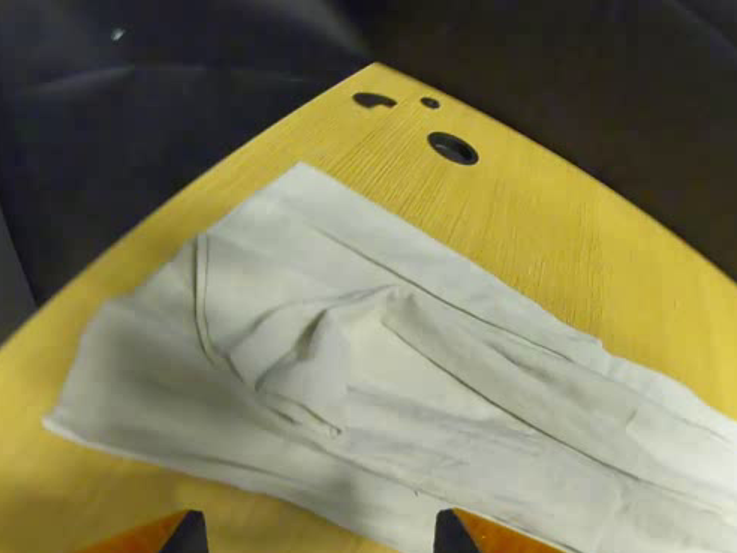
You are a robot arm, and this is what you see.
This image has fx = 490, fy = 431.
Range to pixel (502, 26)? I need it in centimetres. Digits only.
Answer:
41.4
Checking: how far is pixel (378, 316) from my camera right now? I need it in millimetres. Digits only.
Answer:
271
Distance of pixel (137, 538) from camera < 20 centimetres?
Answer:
yes
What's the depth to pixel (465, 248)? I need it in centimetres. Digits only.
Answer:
35.0
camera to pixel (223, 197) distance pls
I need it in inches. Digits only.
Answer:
11.7
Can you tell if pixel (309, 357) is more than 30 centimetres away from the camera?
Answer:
no
